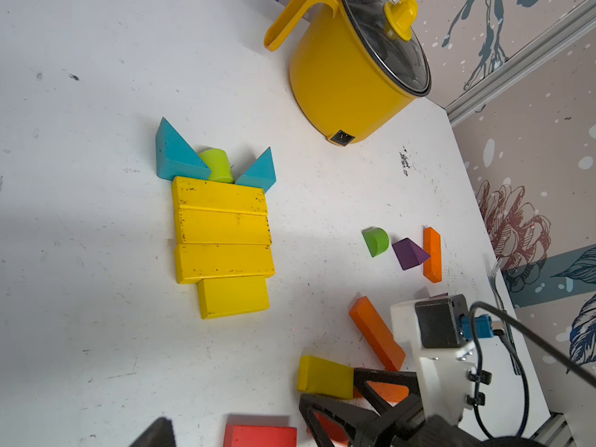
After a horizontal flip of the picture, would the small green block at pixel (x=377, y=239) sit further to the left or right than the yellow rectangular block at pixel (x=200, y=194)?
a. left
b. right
a
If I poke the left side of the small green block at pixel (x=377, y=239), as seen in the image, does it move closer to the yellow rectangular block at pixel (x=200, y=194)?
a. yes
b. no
b
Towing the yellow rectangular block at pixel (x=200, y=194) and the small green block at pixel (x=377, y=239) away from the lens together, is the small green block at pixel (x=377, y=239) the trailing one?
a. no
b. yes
a
